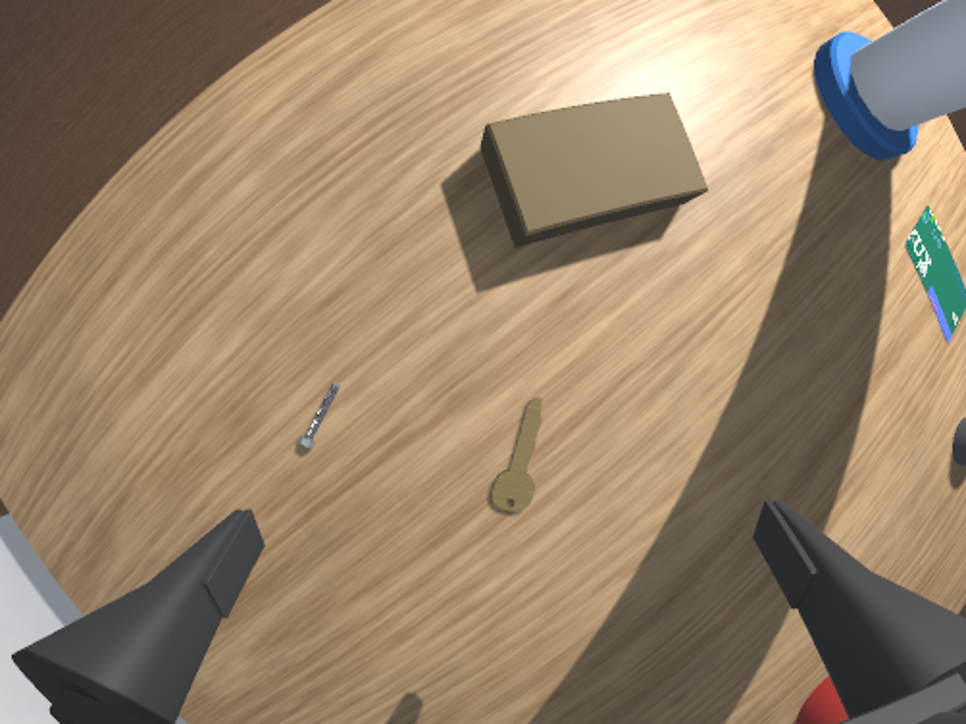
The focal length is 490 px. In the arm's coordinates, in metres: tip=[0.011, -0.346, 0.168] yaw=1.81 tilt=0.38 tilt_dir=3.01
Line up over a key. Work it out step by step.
Key: at (518, 474)
Spot straight below the gripper: (467, 434)
Offset right in the picture ≈ 0.021 m
Offset up in the picture ≈ -0.018 m
Picture right, in the arm's axes = (cos(yaw), sin(yaw)) = (cos(1.81), sin(1.81)) = (-0.237, 0.972)
Picture up, in the arm's axes = (-sin(yaw), cos(yaw)) = (-0.972, -0.237)
Move = offset right × picture right + offset up × picture up = 0.021 × (-0.237, 0.972) + (-0.018) × (-0.972, -0.237) = (0.013, 0.025) m
Target = tip + move = (0.011, -0.346) + (0.013, 0.025) = (0.024, -0.321) m
Distance to move = √(0.013² + 0.025²) = 0.028 m
Lined up before moving (within 0.02 m)? 0.028 ≥ 0.02, so no
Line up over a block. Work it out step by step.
Block: at (589, 166)
Spot straight below the gripper: (467, 434)
Offset right in the picture ≈ 0.048 m
Offset up in the picture ≈ 0.110 m
Picture right, in the arm's axes = (cos(yaw), sin(yaw)) = (cos(1.81), sin(1.81)) = (-0.237, 0.972)
Picture up, in the arm's axes = (-sin(yaw), cos(yaw)) = (-0.972, -0.237)
Move = offset right × picture right + offset up × picture up = 0.048 × (-0.237, 0.972) + 0.110 × (-0.972, -0.237) = (-0.118, 0.021) m
Target = tip + move = (0.011, -0.346) + (-0.118, 0.021) = (-0.107, -0.325) m
Distance to move = √((-0.118)² + 0.021²) = 0.120 m
Lined up before moving (within 0.02 m)? 0.120 ≥ 0.02, so no
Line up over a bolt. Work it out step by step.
Bolt: at (318, 418)
Spot straight below the gripper: (467, 434)
Offset right in the picture ≈ -0.063 m
Offset up in the picture ≈ 0.009 m
Picture right, in the arm's axes = (cos(yaw), sin(yaw)) = (cos(1.81), sin(1.81)) = (-0.237, 0.972)
Picture up, in the arm's axes = (-sin(yaw), cos(yaw)) = (-0.972, -0.237)
Move = offset right × picture right + offset up × picture up = -0.063 × (-0.237, 0.972) + 0.009 × (-0.972, -0.237) = (0.006, -0.063) m
Target = tip + move = (0.011, -0.346) + (0.006, -0.063) = (0.017, -0.409) m
Distance to move = √(0.006² + (-0.063)²) = 0.063 m
Lined up before moving (within 0.02 m)? 0.063 ≥ 0.02, so no
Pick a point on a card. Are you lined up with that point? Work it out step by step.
Card: at (938, 272)
Spot straight below the gripper: (467, 434)
Offset right in the picture ≈ 0.330 m
Offset up in the picture ≈ 0.094 m
Picture right, in the arm's axes = (cos(yaw), sin(yaw)) = (cos(1.81), sin(1.81)) = (-0.237, 0.972)
Picture up, in the arm's axes = (-sin(yaw), cos(yaw)) = (-0.972, -0.237)
Move = offset right × picture right + offset up × picture up = 0.330 × (-0.237, 0.972) + 0.094 × (-0.972, -0.237) = (-0.170, 0.298) m
Target = tip + move = (0.011, -0.346) + (-0.170, 0.298) = (-0.159, -0.048) m
Distance to move = √((-0.170)² + 0.298²) = 0.343 m
Lined up (within 0.02 m)? 0.343 ≥ 0.02, so no
